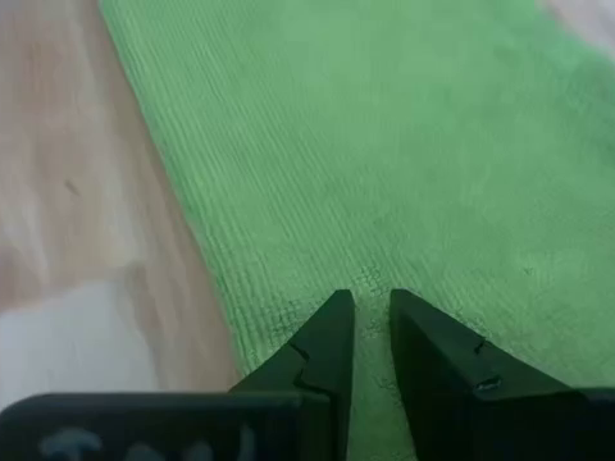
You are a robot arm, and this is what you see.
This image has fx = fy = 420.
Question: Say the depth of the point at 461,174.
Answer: 129 mm

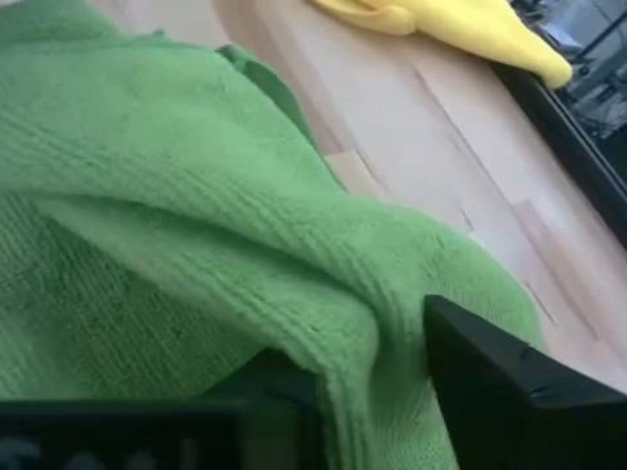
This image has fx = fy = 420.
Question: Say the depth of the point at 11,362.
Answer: 117 mm

